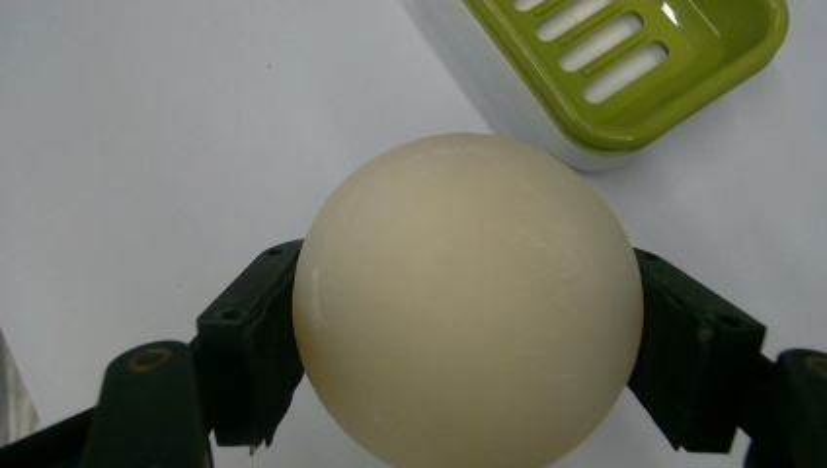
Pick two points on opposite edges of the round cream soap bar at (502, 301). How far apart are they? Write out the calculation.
Actual size: about 6.2 cm
Opposite edges: (295, 301), (640, 301)
Size in the image = 640 - 295 = 345 px
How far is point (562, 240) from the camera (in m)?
0.071
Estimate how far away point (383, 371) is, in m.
0.071
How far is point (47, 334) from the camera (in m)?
0.186
